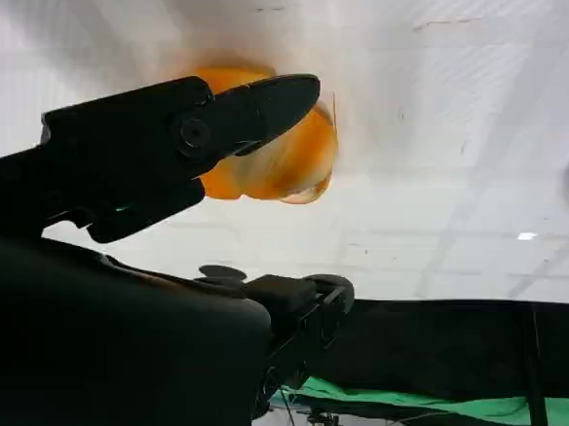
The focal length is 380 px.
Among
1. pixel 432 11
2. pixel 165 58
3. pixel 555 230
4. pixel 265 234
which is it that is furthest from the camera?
pixel 265 234

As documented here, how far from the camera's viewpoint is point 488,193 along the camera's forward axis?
9.69 inches

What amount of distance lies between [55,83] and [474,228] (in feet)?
0.96

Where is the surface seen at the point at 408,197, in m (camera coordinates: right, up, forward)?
(0.085, 0.010, 0.265)

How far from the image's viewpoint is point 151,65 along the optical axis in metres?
0.18

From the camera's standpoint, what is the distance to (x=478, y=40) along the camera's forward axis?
149mm

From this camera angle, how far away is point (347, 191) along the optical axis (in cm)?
26.6

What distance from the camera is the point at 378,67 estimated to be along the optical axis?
168 mm

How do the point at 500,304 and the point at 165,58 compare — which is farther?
the point at 500,304

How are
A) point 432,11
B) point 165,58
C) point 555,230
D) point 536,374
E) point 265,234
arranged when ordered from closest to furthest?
point 432,11
point 165,58
point 555,230
point 265,234
point 536,374

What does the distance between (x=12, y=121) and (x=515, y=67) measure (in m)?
0.28

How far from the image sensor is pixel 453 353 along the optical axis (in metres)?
0.70

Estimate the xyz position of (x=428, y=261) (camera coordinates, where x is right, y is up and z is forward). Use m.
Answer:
(0.135, -0.046, 0.360)

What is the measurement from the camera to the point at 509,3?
134 millimetres

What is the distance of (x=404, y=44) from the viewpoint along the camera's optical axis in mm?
155

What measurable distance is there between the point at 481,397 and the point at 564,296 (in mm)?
350

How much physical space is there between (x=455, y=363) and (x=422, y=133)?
63.3 centimetres

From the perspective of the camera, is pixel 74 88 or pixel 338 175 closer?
pixel 74 88

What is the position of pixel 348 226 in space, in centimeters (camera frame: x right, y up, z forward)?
(5.2, -1.1, 31.3)

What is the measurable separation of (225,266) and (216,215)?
0.427 ft

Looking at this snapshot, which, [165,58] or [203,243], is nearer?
[165,58]

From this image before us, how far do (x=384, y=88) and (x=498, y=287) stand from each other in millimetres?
322

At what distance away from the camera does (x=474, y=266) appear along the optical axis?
1.181 ft
